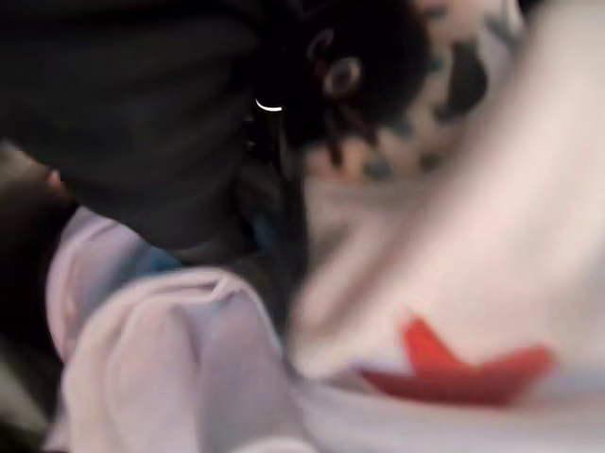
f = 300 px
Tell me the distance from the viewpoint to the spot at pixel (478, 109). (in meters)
about 0.074 m
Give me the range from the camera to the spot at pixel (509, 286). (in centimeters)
about 7.0 cm
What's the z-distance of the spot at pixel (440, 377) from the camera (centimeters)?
about 7.3 cm
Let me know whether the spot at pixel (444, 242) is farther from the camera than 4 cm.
yes
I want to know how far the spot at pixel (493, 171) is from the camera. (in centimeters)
about 6.4 cm
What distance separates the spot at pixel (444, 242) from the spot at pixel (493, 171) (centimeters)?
about 1.8 cm
